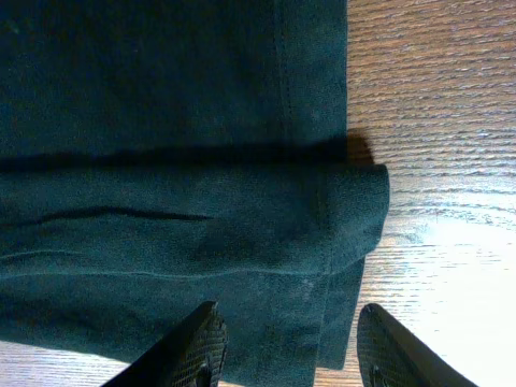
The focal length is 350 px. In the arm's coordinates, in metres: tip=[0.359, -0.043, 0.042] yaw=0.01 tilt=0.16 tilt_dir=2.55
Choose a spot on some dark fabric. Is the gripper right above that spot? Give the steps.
Dark fabric: at (157, 195)
Going straight down, the gripper lands at: (304, 247)
Gap right in the picture ≈ -0.061 m
Gap up in the picture ≈ 0.017 m
Picture right, in the arm's axes = (cos(yaw), sin(yaw)) = (cos(0.01), sin(0.01)) = (1.000, 0.010)
Picture up, in the arm's axes = (-sin(yaw), cos(yaw)) = (-0.010, 1.000)
Move = gap right × picture right + gap up × picture up = -0.061 × (1.000, 0.010) + 0.017 × (-0.010, 1.000) = (-0.061, 0.016) m
New position = tip + move = (0.359, -0.043) + (-0.061, 0.016) = (0.298, -0.027) m
Distance to move = √((-0.061)² + 0.016²) = 0.063 m
Lined up (within 0.02 m)? 0.063 ≥ 0.02, so no
